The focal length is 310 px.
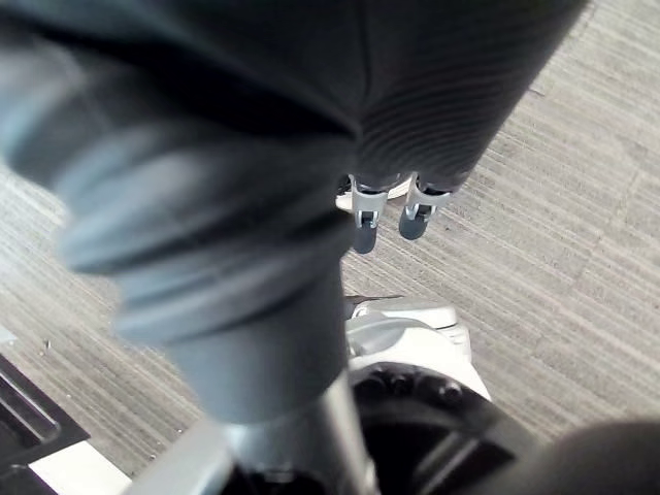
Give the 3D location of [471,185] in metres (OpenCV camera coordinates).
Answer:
(0.309, -0.154, 0.642)

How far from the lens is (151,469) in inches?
2.84

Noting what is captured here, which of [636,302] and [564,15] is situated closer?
[564,15]

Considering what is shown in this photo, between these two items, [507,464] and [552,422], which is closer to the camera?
[507,464]

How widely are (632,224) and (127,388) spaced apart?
107.5 centimetres

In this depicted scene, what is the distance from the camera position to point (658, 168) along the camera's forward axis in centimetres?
60.2

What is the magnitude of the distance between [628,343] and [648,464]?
73.3 cm

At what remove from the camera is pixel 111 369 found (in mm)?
674

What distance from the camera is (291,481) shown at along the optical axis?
61 mm

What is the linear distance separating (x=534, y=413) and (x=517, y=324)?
6.40 inches

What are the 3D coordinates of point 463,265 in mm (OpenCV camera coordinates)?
(283, 11, 623)

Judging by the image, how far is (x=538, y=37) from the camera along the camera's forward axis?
46 millimetres

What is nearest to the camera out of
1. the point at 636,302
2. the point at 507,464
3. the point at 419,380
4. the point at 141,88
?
the point at 141,88

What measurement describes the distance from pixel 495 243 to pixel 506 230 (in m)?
0.03

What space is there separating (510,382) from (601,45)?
0.72 m

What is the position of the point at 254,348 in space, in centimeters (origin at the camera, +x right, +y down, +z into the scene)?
(-1.1, 1.4, 5.0)

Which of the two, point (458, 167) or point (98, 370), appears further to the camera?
point (98, 370)

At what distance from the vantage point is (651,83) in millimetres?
619

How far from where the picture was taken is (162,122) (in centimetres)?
4.0

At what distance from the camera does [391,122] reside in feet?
0.20

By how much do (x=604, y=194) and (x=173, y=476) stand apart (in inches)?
32.39

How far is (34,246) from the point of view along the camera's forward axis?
0.74 m

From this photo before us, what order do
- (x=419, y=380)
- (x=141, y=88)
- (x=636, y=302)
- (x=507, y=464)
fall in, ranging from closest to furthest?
(x=141, y=88), (x=507, y=464), (x=419, y=380), (x=636, y=302)
